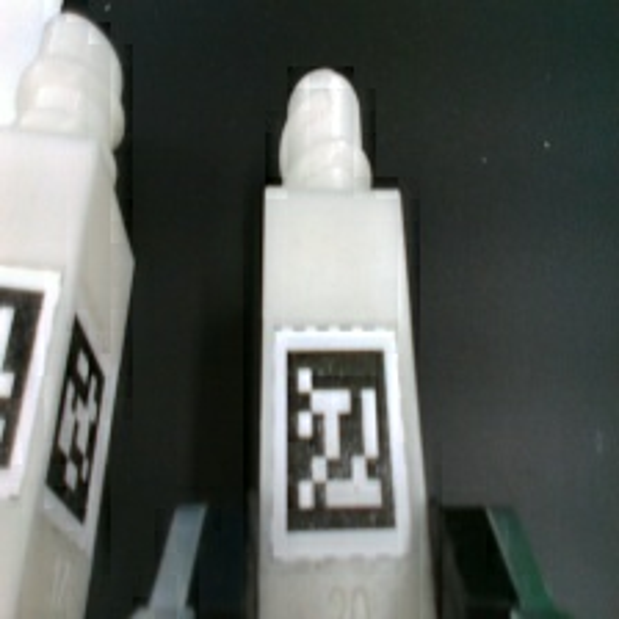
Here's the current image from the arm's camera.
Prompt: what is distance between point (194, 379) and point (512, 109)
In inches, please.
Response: 5 inches.

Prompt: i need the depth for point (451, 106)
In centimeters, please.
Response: 15 centimeters.

